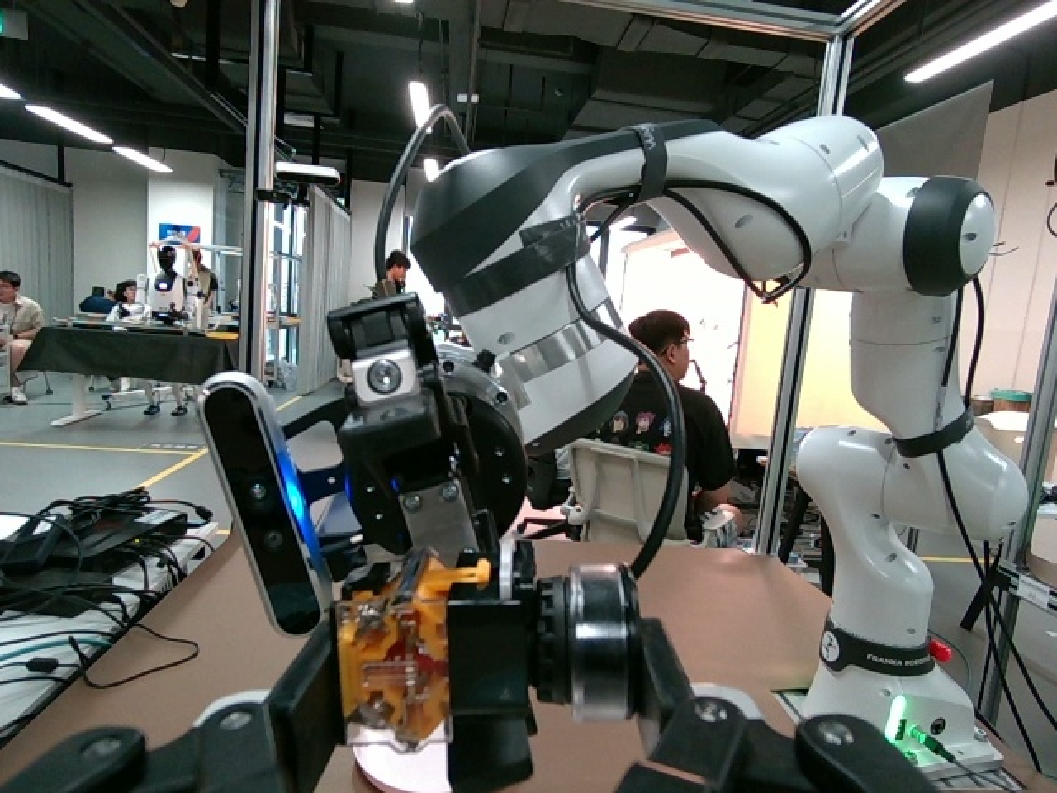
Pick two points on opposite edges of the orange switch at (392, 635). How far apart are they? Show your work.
True size ≈ 2.5 cm
Edge pixels: (337, 620), (448, 652)
Size in pixels = √((448 − 337)² + (652 − 620)²) = 116 px
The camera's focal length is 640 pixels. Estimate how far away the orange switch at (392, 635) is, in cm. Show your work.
Distance = focal length × true size / size in pixels = 640 × 2.5 / 116 = 13.8 cm
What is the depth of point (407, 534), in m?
0.245
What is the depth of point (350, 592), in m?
0.144
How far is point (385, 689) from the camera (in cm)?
13.8
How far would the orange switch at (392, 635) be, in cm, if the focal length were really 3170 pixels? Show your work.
Distance = focal length × true size / size in pixels = 3170 × 2.5 / 116 = 68.3 cm
